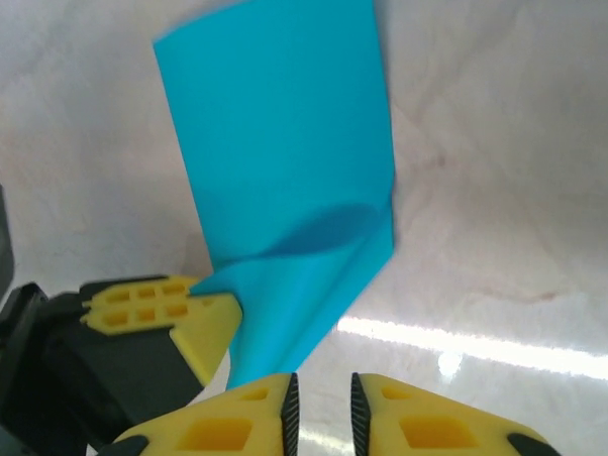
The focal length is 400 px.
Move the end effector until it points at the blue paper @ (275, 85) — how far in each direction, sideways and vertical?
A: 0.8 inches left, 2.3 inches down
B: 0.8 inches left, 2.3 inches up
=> B
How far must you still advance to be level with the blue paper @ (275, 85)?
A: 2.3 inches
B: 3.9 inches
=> B
